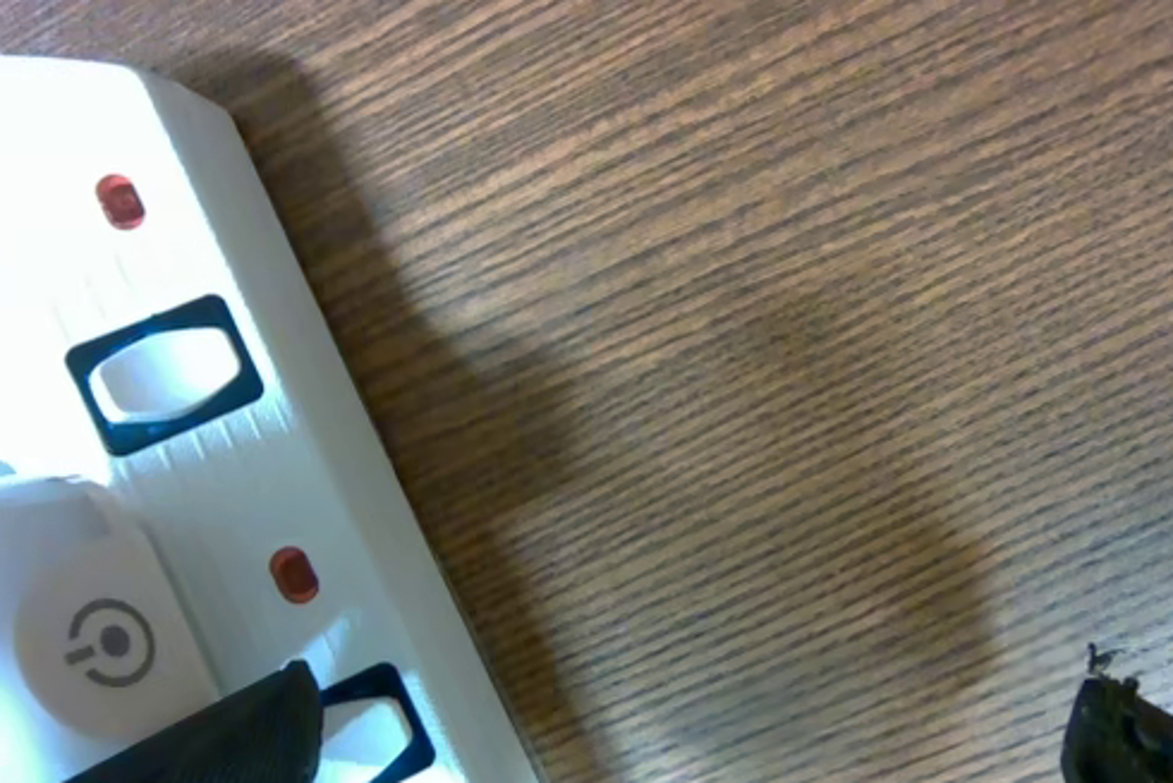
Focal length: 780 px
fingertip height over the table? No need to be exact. 24mm
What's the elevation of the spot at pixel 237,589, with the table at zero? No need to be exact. 24mm
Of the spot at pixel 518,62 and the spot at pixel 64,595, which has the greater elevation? the spot at pixel 64,595
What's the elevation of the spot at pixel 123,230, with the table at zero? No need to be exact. 22mm
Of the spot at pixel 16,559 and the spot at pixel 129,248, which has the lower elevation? the spot at pixel 129,248
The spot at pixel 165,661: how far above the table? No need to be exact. 41mm
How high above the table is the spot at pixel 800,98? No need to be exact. 0mm
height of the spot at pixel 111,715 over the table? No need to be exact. 49mm
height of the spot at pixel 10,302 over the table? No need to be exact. 27mm
